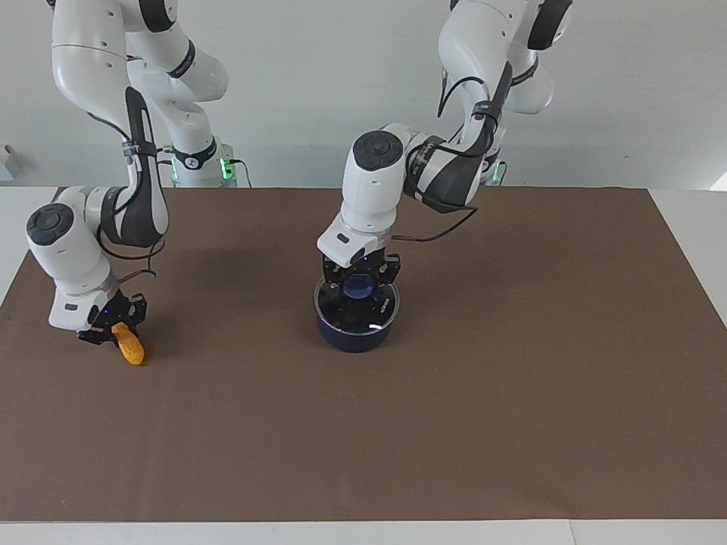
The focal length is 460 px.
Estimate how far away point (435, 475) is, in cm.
82.2
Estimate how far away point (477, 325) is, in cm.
100.2
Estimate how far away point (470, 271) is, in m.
1.090
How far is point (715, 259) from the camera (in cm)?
112.7
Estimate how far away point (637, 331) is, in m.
1.001
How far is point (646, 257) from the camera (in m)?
1.118
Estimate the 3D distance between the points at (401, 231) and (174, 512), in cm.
77.4
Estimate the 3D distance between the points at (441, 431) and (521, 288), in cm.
39.5
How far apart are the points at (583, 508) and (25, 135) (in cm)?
215.0
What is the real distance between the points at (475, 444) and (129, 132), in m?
0.802
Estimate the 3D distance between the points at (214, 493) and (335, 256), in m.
0.463
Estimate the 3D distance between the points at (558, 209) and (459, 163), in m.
0.680
